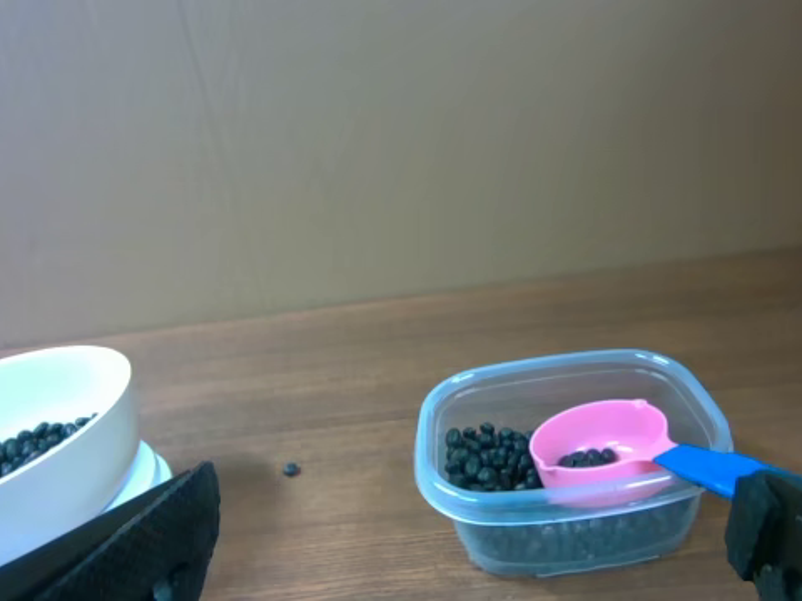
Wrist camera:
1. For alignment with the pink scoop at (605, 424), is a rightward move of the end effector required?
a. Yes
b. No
a.
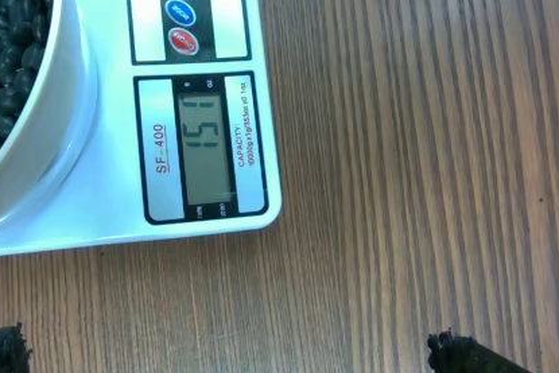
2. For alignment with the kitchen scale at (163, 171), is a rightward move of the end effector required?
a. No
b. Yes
a.
